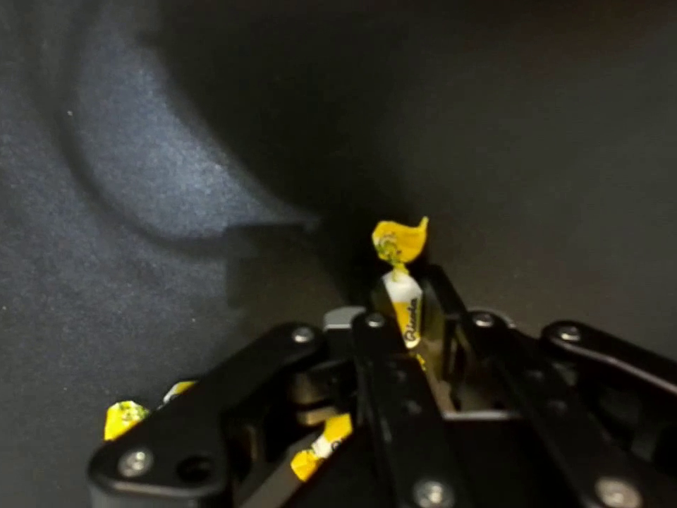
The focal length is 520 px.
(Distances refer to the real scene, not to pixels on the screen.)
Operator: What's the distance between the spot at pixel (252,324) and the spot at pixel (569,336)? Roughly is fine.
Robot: About 4 inches
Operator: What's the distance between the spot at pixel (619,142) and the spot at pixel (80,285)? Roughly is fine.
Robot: About 7 inches
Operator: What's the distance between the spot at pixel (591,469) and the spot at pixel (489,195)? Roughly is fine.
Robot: About 4 inches
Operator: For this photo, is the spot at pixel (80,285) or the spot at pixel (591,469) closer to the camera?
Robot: The spot at pixel (591,469)
